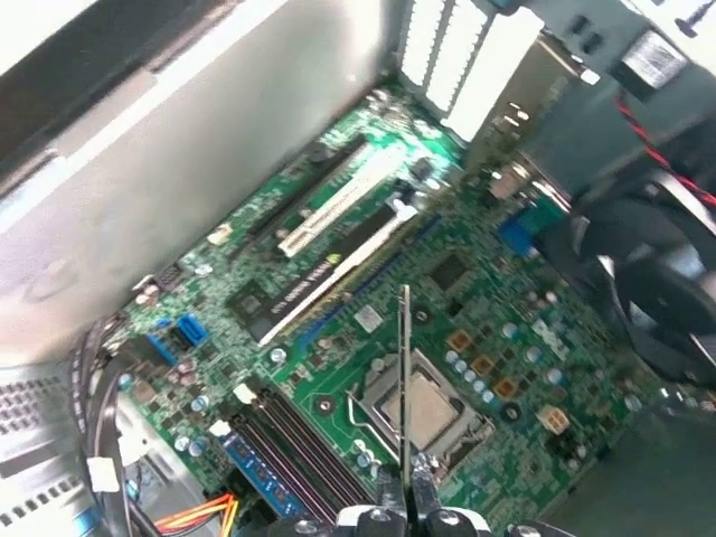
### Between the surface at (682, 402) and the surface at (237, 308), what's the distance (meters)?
Roughly 0.231 meters.

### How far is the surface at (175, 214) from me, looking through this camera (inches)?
Roughly 5.8 inches.

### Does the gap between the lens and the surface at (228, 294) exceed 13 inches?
Nope.

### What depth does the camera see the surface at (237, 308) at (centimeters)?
Roughly 17.1 centimeters.

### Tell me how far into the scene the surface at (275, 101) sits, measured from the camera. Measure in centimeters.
Roughly 13.8 centimeters.

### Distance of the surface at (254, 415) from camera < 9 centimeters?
Nope.

